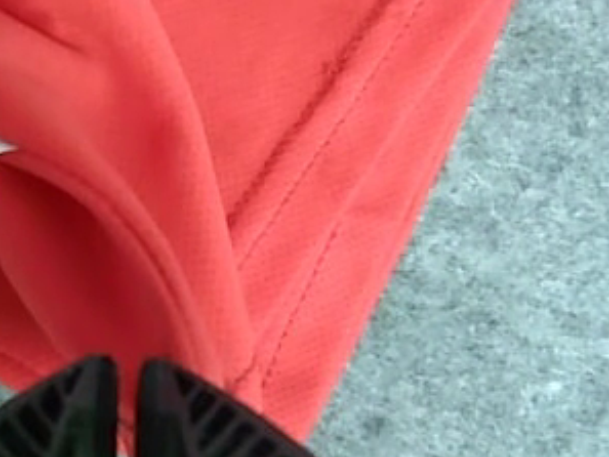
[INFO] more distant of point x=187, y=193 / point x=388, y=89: point x=388, y=89
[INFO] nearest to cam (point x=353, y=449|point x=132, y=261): point x=132, y=261
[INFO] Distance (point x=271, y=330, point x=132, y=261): 1.3 inches
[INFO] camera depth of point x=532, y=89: 8.3 inches
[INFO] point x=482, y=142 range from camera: 8.1 inches
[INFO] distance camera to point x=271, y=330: 6.5 inches
